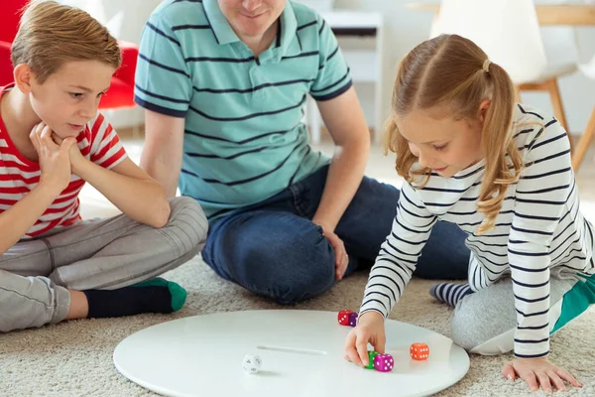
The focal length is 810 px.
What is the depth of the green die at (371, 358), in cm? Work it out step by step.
Edge pixels: (373, 350), (369, 369)
True size ≈ 2.7 cm
Apparent size = √((373 − 369)² + (369 − 350)²) = 19 px
Depth = focal length × true size ÷ apparent size = 810 × 2.7 ÷ 19 = 115.1 cm
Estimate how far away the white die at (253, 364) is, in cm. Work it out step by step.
Edge pixels: (252, 354), (252, 373)
True size ≈ 2.7 cm
Apparent size = 373 − 354 = 19 px
Depth = focal length × true size ÷ apparent size = 810 × 2.7 ÷ 19 = 115.1 cm
